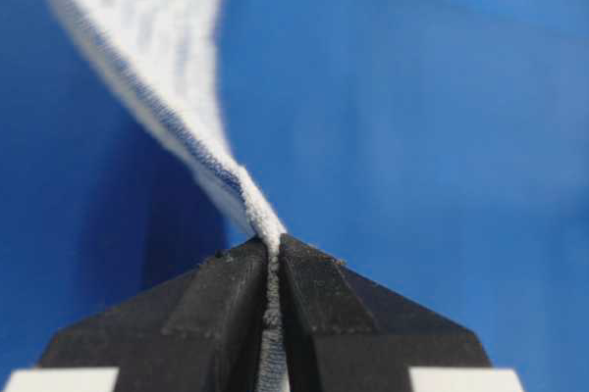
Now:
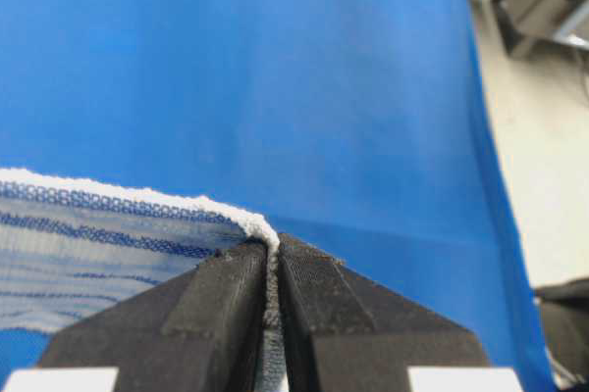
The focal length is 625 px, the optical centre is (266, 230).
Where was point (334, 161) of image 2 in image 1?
out of view
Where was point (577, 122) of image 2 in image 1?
out of view
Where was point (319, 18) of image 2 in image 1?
out of view
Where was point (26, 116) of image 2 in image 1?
out of view
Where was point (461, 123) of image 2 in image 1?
out of view
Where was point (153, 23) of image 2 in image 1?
out of view
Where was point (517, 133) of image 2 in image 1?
out of view
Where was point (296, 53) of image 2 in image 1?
out of view
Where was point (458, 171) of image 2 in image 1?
out of view
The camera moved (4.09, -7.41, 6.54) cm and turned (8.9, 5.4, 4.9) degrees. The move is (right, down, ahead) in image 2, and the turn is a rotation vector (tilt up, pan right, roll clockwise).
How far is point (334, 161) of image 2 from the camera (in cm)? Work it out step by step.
Same point in image 1: out of view, so can't triangulate
Depth ≈ 37.6 cm
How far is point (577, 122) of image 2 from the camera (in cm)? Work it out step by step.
Same point in image 1: out of view, so can't triangulate
Depth ≈ 153.6 cm
